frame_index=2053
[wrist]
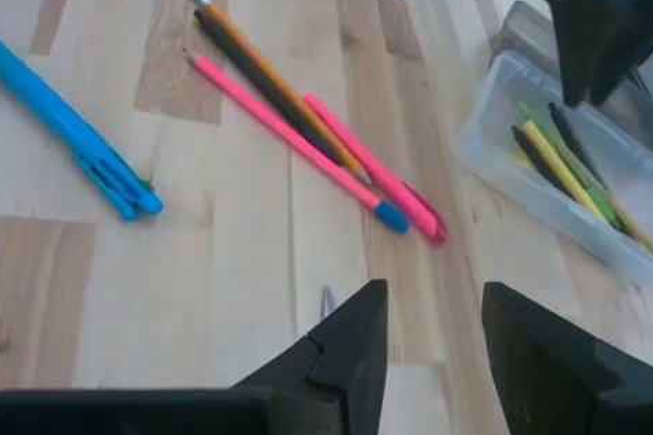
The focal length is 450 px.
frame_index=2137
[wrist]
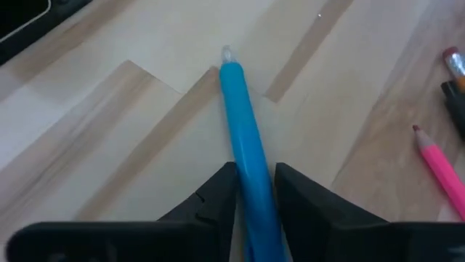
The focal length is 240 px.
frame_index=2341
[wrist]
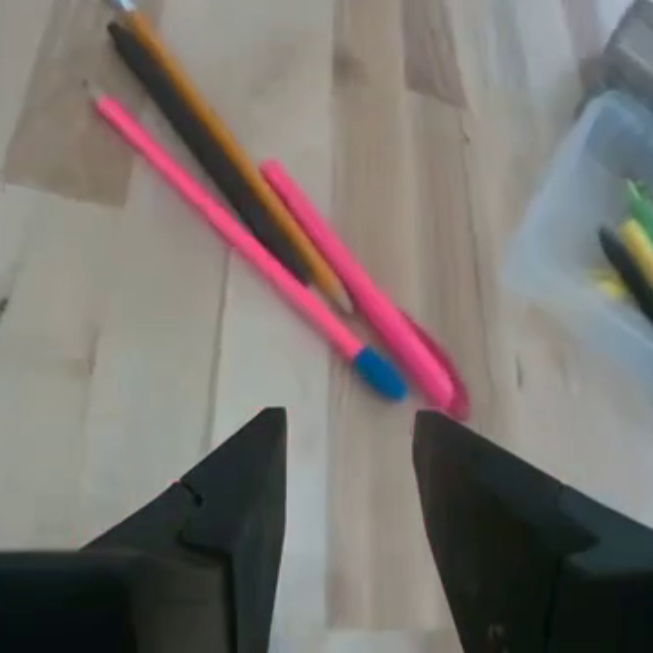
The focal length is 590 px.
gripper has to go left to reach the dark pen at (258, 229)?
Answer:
Yes.
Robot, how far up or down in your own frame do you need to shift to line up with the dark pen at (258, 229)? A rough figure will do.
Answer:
In the gripper frame, the vertical correction needed to align with the dark pen at (258, 229) is 10 mm up.
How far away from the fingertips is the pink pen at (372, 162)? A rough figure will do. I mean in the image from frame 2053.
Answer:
The gap from the gripper tips to the pink pen at (372, 162) is around 206 mm.
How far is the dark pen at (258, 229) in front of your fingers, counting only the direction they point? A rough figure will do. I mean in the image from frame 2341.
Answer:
Along the gripper's pointing direction, the dark pen at (258, 229) lies ahead of the fingertips by 147 mm.
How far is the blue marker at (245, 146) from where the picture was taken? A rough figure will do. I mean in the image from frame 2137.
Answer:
The blue marker at (245, 146) lies at roughly 95 mm from the camera.
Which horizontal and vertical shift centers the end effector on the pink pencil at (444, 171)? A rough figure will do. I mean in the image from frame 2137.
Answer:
The lateral and vertical move bringing the gripper in line with the pink pencil at (444, 171) is 80 mm right and 5 mm up.
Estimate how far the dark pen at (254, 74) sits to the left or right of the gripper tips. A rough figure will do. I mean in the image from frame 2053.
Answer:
The lateral move that lines the hand up with the dark pen at (254, 74) is 105 mm left.
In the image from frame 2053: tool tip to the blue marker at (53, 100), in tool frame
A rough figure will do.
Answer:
Reaching the blue marker at (53, 100) means the fingers travel 181 mm left, 34 mm up and 132 mm forward.
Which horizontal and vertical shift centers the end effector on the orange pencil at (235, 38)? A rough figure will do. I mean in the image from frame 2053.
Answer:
In its own frame, the gripper should go toward the orange pencil at (235, 38) by 121 mm left and 66 mm up.
